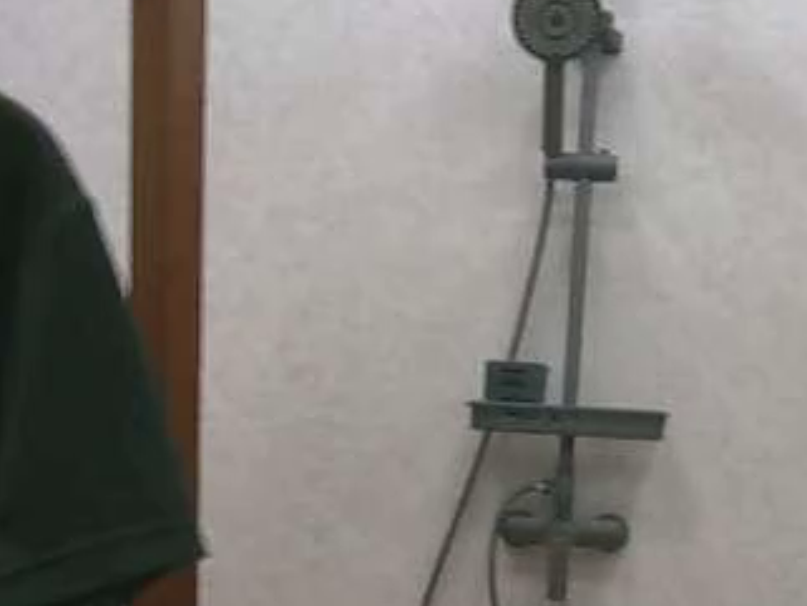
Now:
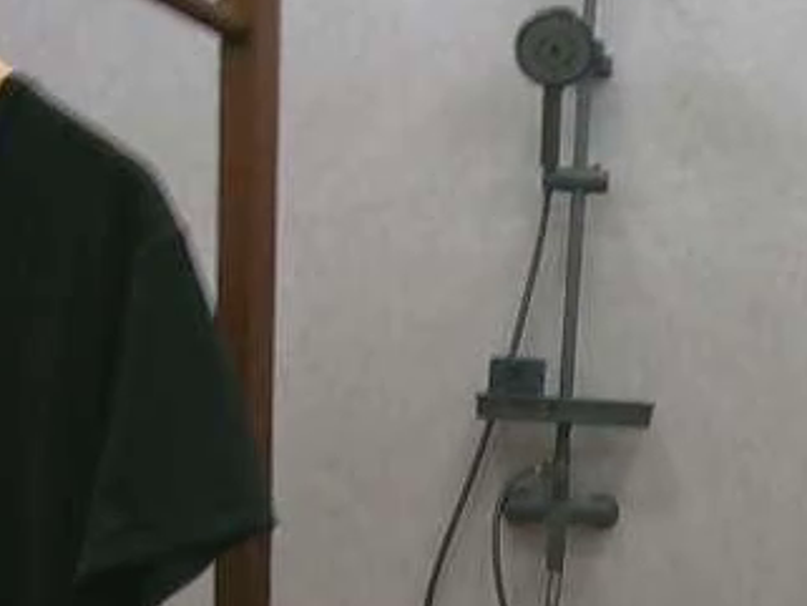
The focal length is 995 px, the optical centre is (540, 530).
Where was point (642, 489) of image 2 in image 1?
[654, 508]
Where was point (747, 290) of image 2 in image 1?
[772, 288]
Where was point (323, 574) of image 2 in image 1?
[303, 600]
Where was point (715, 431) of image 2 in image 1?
[735, 444]
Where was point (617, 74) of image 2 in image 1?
[627, 50]
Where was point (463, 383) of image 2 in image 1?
[456, 390]
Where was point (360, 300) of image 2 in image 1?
[345, 300]
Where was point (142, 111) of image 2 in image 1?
[109, 95]
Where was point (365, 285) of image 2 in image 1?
[350, 283]
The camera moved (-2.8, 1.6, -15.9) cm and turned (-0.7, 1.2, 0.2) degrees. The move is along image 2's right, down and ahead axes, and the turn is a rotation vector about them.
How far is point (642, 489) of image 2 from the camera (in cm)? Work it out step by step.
Match in image 1: (654, 508)
Lens distortion: small
Without the rotation = (654, 508) rotated by (0.7, -1.2, -0.2) degrees = (633, 496)
Disparity in x = 633 − 642 = -9 px, too small to triangulate
Depth ≈ 167.7 cm
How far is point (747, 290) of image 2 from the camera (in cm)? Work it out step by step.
Match in image 1: (772, 288)
Lens distortion: small
Without the rotation = (772, 288) rotated by (0.7, -1.2, -0.2) degrees = (750, 275)
Disparity in y = 275 − 290 = -15 px
Pixels from centre = 275 − 530 = -255 px
Depth = (focal length × move down − pixels from centre × move ahead) ÷ disparity = (995 × 1.6 − (-255) × (-15.9)) ÷ (-15) = (1592 − 4054.5) ÷ (-15) = -2462.5 ÷ (-15) = 164.2 cm
